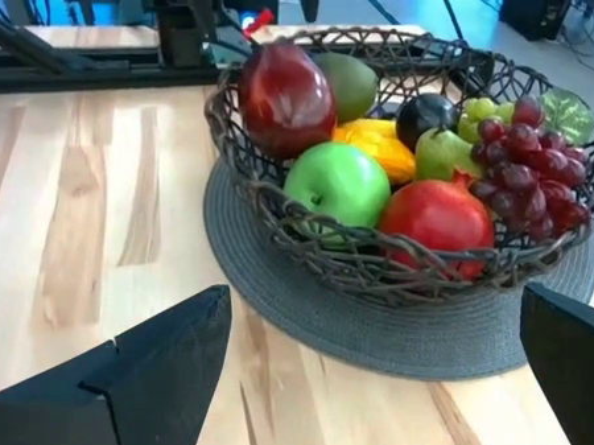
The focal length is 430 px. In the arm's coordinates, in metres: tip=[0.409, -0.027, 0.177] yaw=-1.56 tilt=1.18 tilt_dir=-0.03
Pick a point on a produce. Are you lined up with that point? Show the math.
Produce: at (285, 98)
Spot straight below the gripper: below the image
Error right in the image ~ -0.048 m
Error up in the image ~ 0.232 m
Image right, in the arm's axes = (cos(yaw), sin(yaw)) = (cos(-1.56), sin(-1.56)) = (0.011, -1.000)
Image up, in the arm's axes = (-sin(yaw), cos(yaw)) = (1.000, 0.011)
Move = error right * image right + error up * image up = -0.048 * (0.011, -1.000) + 0.232 * (1.000, 0.011) = (0.231, 0.051) m
Target = tip + move = (0.409, -0.027) + (0.231, 0.051) = (0.640, 0.024) m
Length of the move = sqrt(0.231**2 + 0.051**2) = 0.237 m
Lined up (within 0.02 m)? 0.237 >= 0.02, so no
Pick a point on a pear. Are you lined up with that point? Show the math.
Pear: at (444, 149)
Spot straight below the gripper: below the image
Error right in the image ~ 0.070 m
Error up in the image ~ 0.206 m
Image right, in the arm's axes = (cos(yaw), sin(yaw)) = (cos(-1.56), sin(-1.56)) = (0.011, -1.000)
Image up, in the arm's axes = (-sin(yaw), cos(yaw)) = (1.000, 0.011)
Move = error right * image right + error up * image up = 0.070 * (0.011, -1.000) + 0.206 * (1.000, 0.011) = (0.207, -0.068) m
Target = tip + move = (0.409, -0.027) + (0.207, -0.068) = (0.616, -0.095) m
Length of the move = sqrt(0.207**2 + (-0.068)**2) = 0.218 m
Lined up (within 0.02 m)? 0.218 >= 0.02, so no
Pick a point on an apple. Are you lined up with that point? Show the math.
Apple: at (338, 182)
Spot straight below the gripper: below the image
Error right in the image ~ -0.006 m
Error up in the image ~ 0.176 m
Image right, in the arm's axes = (cos(yaw), sin(yaw)) = (cos(-1.56), sin(-1.56)) = (0.011, -1.000)
Image up, in the arm's axes = (-sin(yaw), cos(yaw)) = (1.000, 0.011)
Move = error right * image right + error up * image up = -0.006 * (0.011, -1.000) + 0.176 * (1.000, 0.011) = (0.176, 0.008) m
Target = tip + move = (0.409, -0.027) + (0.176, 0.008) = (0.585, -0.019) m
Length of the move = sqrt(0.176**2 + 0.008**2) = 0.176 m
Lined up (within 0.02 m)? 0.176 >= 0.02, so no
